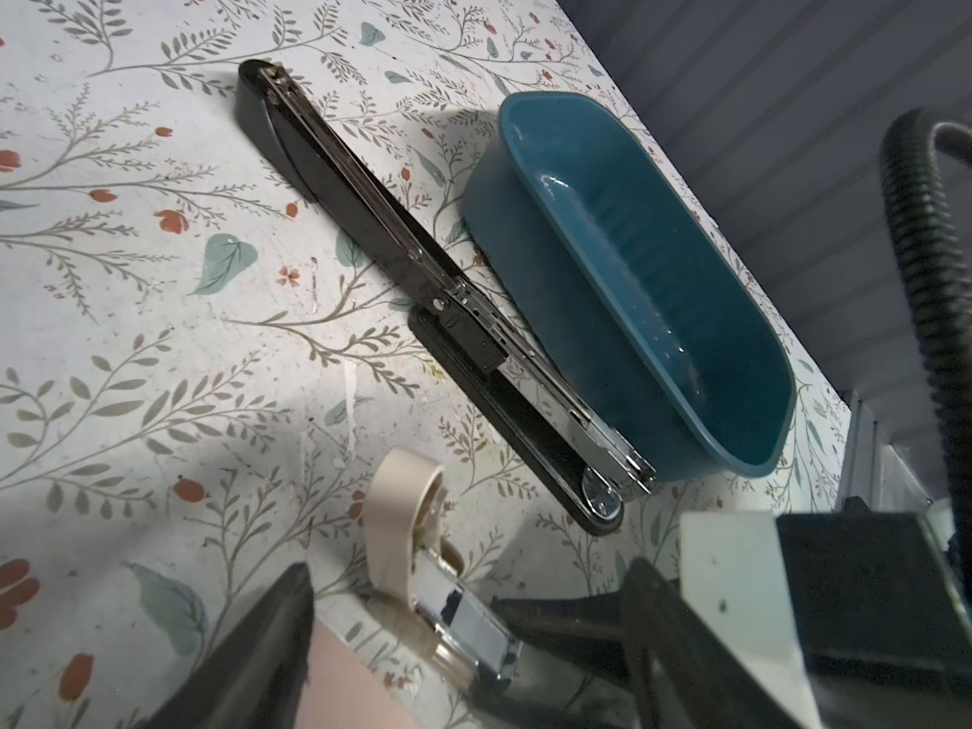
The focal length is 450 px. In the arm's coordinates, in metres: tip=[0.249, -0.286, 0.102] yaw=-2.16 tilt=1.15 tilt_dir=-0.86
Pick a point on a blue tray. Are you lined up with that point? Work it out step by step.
Blue tray: at (637, 367)
Spot straight below the gripper: (330, 622)
Error right in the picture ≈ 0.122 m
Error up in the picture ≈ 0.103 m
Picture right, in the arm's axes = (cos(yaw), sin(yaw)) = (cos(-2.16), sin(-2.16)) = (-0.556, -0.831)
Picture up, in the arm's axes = (-sin(yaw), cos(yaw)) = (0.831, -0.556)
Move = error right × picture right + error up × picture up = 0.122 × (-0.556, -0.831) + 0.103 × (0.831, -0.556) = (0.018, -0.159) m
Target = tip + move = (0.249, -0.286) + (0.018, -0.159) = (0.267, -0.445) m
Length of the move = √(0.018² + (-0.159)²) = 0.160 m
Lined up (within 0.02 m)? 0.160 ≥ 0.02, so no
